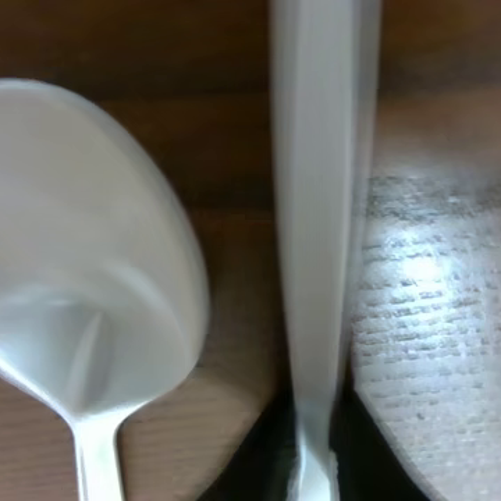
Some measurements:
To steer the gripper away from the white spoon seen at (60, 252), which vertical direction in the image is correct?
A) down
B) up
A)
Is the white utensil handle seen at (103, 451) beyond a 7 centimeters straight-line reach from the fingertips of the gripper?
A) No
B) Yes
A)
Which way must the white spoon seen at (60, 252) move to be centred horizontally in the photo, right or left?
A) left
B) right
B)
Would carrying the white utensil handle seen at (103, 451) to the white spoon seen at (60, 252) move it farther from the camera or closer to the camera?
A) farther
B) closer
B)
